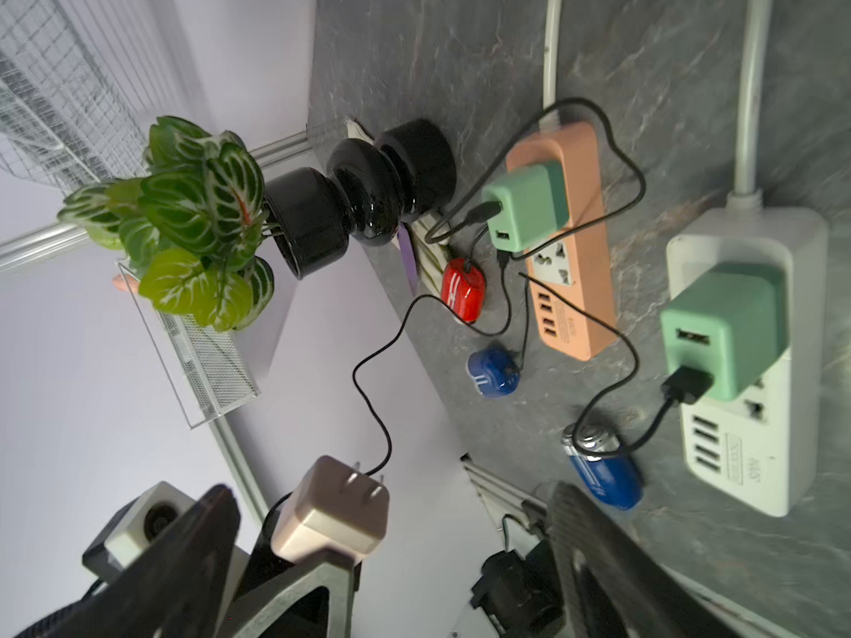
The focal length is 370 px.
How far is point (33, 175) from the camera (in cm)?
54.1
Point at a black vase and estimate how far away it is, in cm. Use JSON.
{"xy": [388, 180], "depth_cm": 34.6}
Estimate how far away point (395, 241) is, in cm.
57.9
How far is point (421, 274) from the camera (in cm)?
53.0
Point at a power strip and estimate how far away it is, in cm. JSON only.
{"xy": [751, 437], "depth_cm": 19.9}
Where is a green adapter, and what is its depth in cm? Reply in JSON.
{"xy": [726, 319], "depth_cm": 14.6}
